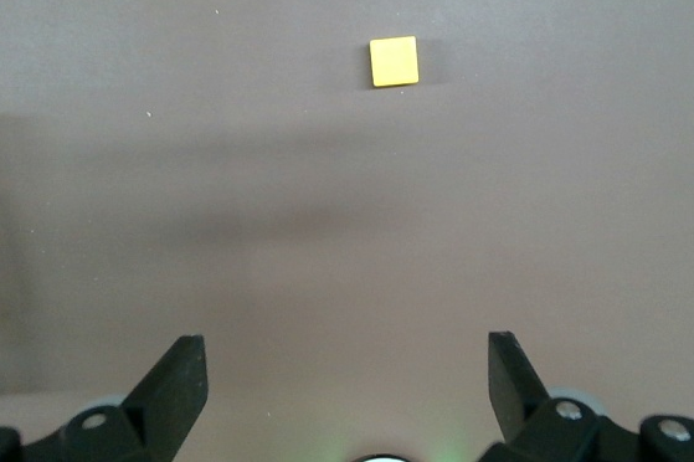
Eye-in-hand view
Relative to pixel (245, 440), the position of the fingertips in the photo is higher.
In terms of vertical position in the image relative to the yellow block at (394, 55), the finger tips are further down.
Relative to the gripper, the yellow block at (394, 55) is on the right.
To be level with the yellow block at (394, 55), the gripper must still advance 0.383m.
